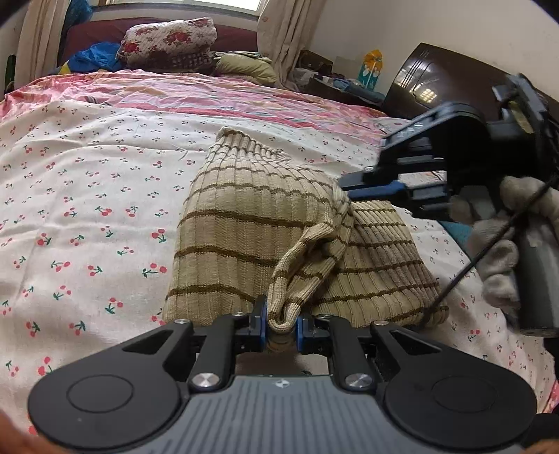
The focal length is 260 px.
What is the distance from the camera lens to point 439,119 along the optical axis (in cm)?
12.6

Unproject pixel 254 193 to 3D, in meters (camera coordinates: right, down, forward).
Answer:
(-0.017, -0.030, 0.158)

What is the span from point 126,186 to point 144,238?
0.304ft

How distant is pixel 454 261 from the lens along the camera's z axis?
0.338 metres

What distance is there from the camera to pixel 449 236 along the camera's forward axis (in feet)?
1.303

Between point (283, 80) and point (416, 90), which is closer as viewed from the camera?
point (416, 90)

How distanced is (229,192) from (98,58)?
1.807m

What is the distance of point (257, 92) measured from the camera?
0.780m

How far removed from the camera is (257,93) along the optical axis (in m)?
0.778

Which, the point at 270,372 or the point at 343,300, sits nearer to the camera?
the point at 270,372

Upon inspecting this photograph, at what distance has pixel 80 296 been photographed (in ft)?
0.440

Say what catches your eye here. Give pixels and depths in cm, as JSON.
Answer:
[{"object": "glossy dark wooden headboard", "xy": [426, 83], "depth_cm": 111.4}, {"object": "sweater", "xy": [244, 227], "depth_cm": 15.1}]

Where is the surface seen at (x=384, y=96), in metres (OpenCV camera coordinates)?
(0.677, -0.960, 1.423)

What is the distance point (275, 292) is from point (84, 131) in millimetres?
399

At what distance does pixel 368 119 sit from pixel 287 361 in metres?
1.115

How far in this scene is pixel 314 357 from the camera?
16.5cm

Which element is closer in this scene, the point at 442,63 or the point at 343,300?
the point at 343,300

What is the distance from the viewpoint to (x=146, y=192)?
248 mm
